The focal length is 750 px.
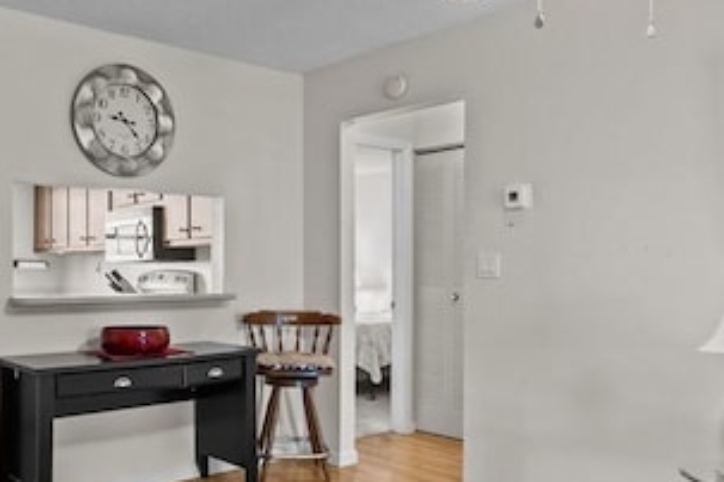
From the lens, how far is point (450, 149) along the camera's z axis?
5361 millimetres

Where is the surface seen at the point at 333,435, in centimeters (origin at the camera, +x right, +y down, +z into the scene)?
(-18, 115, 436)

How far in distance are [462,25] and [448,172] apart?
1.69 metres

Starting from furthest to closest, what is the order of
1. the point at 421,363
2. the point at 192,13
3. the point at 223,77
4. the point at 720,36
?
the point at 421,363 > the point at 223,77 > the point at 192,13 > the point at 720,36

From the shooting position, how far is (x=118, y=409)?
342 cm

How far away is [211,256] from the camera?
4140 mm

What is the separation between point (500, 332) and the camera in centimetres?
358

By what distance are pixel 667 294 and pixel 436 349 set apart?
244 centimetres

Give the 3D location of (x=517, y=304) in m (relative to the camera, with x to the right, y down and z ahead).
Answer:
(0.70, 0.30, 3.52)

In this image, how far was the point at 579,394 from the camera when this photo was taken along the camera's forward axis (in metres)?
3.28

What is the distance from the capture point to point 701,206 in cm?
298

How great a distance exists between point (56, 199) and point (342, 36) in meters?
1.67

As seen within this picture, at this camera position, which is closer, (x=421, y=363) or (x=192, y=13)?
(x=192, y=13)

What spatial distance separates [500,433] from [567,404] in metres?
0.38

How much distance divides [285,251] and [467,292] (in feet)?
4.15

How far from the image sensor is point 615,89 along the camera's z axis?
10.7 ft

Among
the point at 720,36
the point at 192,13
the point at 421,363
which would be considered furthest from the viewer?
the point at 421,363

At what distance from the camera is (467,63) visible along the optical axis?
12.4 ft

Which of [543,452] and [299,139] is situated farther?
[299,139]

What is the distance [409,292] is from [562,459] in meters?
2.26

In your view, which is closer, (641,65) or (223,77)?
(641,65)

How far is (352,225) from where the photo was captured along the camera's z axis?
14.6ft

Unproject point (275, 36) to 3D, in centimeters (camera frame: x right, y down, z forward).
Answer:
(-45, -104, 389)
